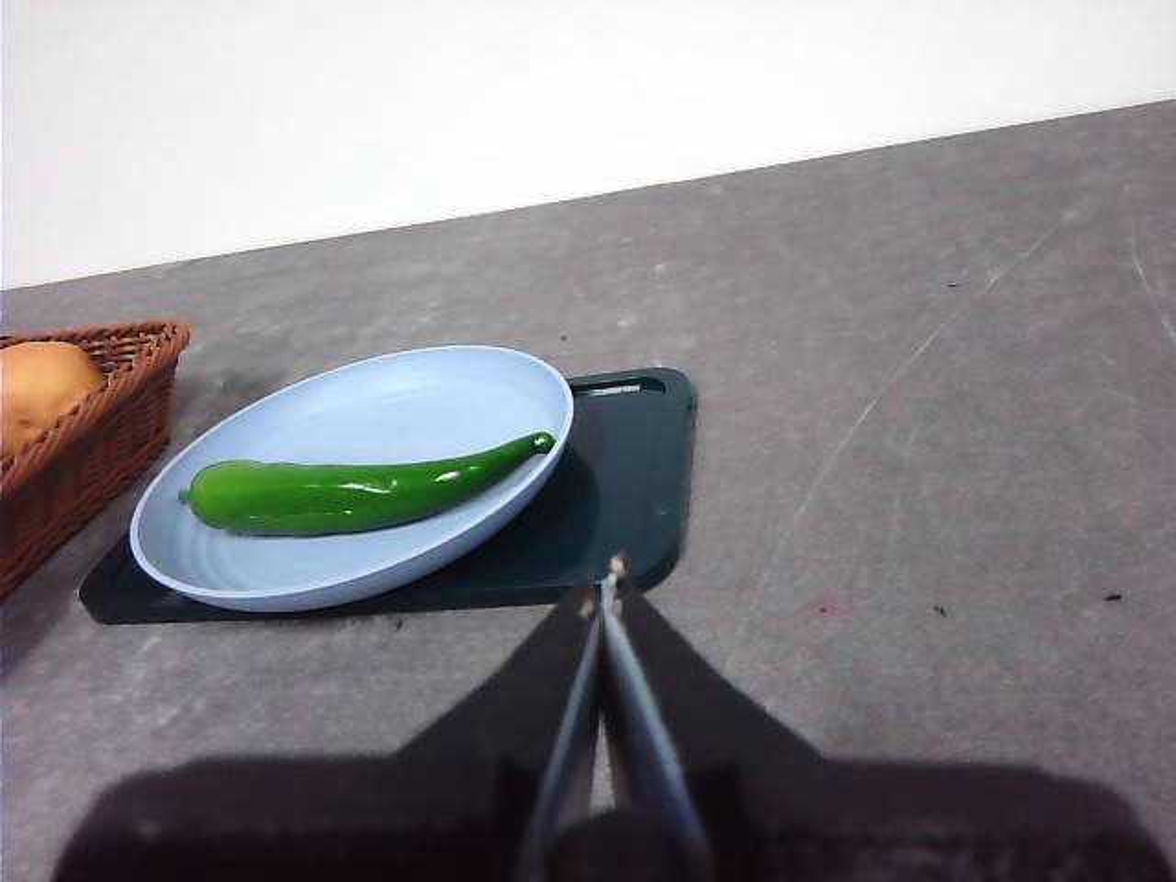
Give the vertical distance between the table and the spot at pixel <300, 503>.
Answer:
about 2.9 cm
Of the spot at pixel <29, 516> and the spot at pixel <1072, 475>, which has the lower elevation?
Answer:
the spot at pixel <1072, 475>
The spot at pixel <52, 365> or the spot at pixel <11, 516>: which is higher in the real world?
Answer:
the spot at pixel <52, 365>
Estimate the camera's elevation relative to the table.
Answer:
about 21.5 cm
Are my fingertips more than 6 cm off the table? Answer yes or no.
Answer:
yes
